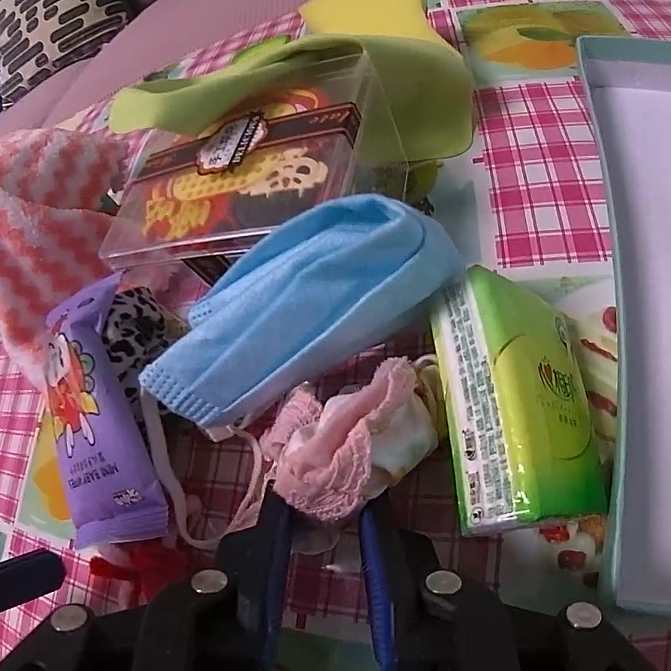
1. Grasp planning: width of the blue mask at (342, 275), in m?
about 0.038 meters
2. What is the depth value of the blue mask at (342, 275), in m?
about 0.107 meters
